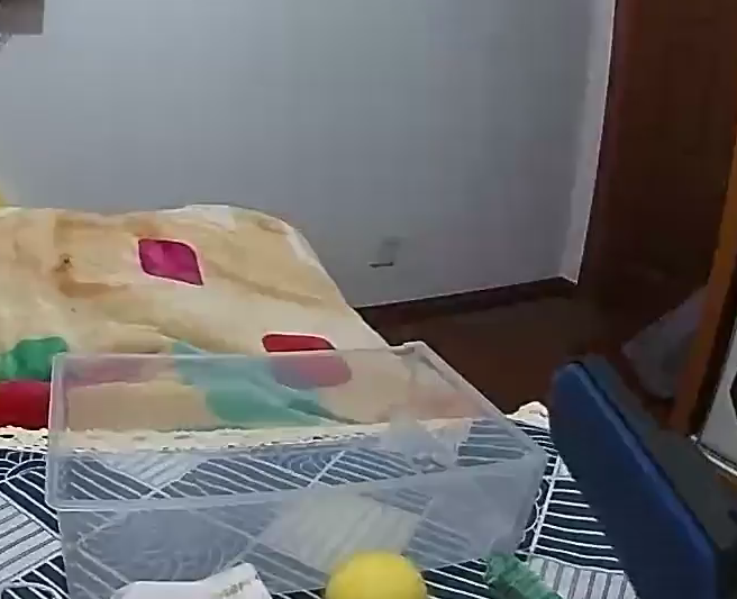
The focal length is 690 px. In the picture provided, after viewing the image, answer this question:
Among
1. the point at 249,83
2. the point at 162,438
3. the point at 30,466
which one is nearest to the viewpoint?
the point at 30,466

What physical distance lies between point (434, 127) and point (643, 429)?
79.88 inches

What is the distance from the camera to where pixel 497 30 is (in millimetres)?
2051

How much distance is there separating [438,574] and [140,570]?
0.16m

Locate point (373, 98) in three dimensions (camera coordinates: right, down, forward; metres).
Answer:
(0.020, -0.565, 1.900)

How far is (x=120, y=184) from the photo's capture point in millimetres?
1613

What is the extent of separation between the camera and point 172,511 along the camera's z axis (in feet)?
0.96

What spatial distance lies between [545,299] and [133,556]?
2415mm

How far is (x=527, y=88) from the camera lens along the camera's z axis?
2.20 metres

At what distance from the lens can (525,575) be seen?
283 millimetres

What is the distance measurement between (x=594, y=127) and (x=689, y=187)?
1.513 feet

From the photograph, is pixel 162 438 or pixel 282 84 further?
pixel 282 84

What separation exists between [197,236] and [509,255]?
1.65 meters

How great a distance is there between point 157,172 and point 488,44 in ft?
3.63

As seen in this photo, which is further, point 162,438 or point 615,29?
point 615,29

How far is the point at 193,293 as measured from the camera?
33.06 inches

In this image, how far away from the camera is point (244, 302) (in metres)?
0.87

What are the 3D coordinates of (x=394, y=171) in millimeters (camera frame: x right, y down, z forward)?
(81, -378, 2035)

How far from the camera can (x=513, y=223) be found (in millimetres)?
2393

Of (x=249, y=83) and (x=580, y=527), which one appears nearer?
(x=580, y=527)

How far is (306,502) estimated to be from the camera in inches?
12.48

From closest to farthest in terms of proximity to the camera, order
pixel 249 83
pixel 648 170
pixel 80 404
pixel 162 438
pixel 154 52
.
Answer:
1. pixel 80 404
2. pixel 162 438
3. pixel 154 52
4. pixel 249 83
5. pixel 648 170

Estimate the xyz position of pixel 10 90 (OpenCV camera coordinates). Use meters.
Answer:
(-0.819, -0.462, 1.382)
